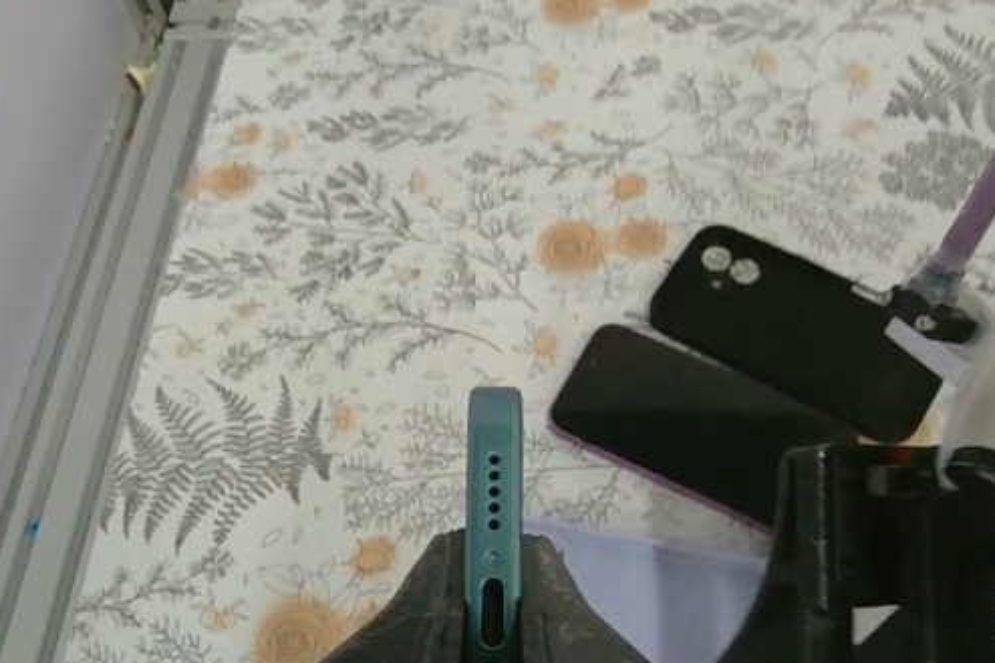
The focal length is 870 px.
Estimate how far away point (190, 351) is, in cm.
49.6
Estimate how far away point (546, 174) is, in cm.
52.6
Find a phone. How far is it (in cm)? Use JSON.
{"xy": [766, 313], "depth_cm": 46.7}
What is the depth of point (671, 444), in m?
0.44
